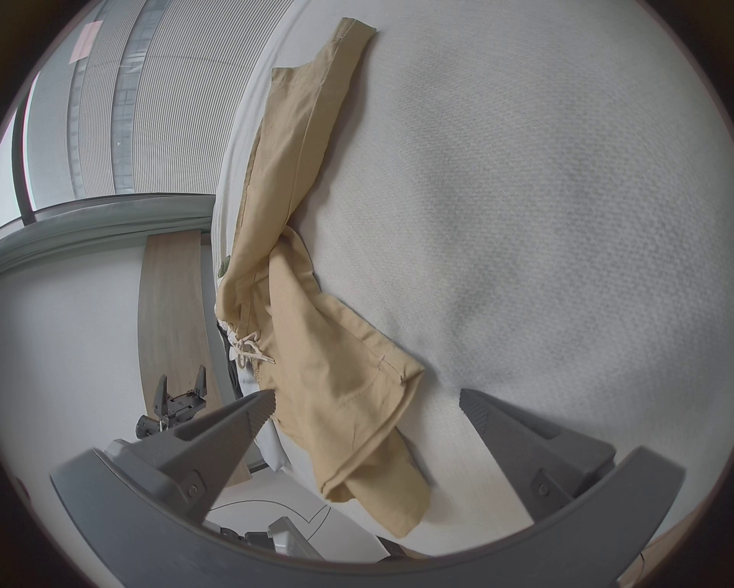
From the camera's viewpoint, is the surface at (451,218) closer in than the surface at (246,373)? yes
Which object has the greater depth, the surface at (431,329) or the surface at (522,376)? surface at (431,329)
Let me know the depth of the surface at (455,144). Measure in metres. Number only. 0.07
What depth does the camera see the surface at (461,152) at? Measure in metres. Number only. 0.06
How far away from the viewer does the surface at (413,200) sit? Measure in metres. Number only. 0.08
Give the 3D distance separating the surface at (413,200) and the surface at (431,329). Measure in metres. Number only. 0.06
